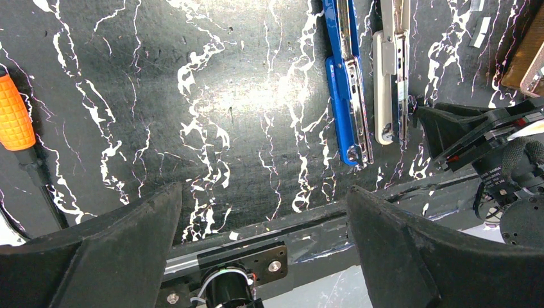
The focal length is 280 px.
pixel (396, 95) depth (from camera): 34 centimeters
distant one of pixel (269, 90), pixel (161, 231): Pixel (269, 90)
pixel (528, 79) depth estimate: 38 centimeters
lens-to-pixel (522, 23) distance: 39 centimeters
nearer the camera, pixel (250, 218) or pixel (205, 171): Pixel (205, 171)
